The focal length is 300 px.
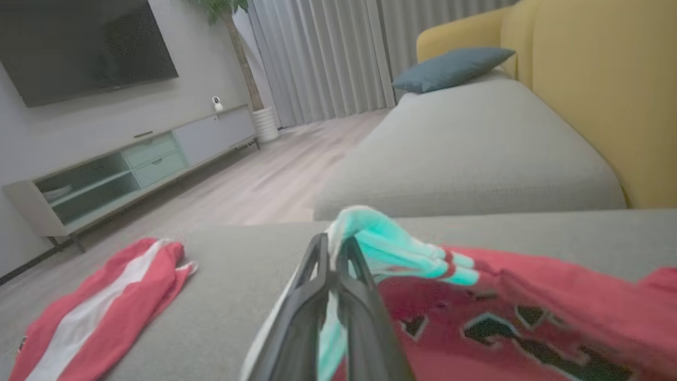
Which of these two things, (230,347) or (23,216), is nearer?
(230,347)

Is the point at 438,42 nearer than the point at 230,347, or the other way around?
the point at 230,347

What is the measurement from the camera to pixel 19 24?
170.1 cm

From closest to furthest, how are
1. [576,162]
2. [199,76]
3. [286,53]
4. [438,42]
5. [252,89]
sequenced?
[576,162], [438,42], [199,76], [252,89], [286,53]

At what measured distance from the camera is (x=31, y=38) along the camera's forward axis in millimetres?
1751

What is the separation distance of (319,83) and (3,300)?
3495mm

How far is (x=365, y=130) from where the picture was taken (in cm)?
279.2

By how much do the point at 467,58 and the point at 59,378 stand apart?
176.8cm

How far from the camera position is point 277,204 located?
1606mm

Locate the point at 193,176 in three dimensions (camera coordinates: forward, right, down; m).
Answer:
(2.813, -1.387, -0.134)

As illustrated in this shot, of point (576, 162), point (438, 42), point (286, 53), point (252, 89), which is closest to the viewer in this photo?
point (576, 162)

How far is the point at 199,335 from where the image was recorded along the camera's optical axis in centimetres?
27.0

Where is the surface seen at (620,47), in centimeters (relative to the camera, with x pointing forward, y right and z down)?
(50.7, 47.1, -24.0)

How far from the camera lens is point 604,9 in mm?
571

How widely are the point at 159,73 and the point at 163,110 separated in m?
0.304

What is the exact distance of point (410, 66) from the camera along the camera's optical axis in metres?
3.435

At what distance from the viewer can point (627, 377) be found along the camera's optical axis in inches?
5.79

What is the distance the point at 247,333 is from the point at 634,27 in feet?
2.245

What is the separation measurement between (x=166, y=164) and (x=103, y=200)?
19.07 inches

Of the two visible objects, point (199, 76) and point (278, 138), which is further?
point (278, 138)

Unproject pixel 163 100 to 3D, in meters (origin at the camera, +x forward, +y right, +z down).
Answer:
(2.649, -1.556, -0.803)

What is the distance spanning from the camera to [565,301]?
0.162m

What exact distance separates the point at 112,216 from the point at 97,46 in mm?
1241
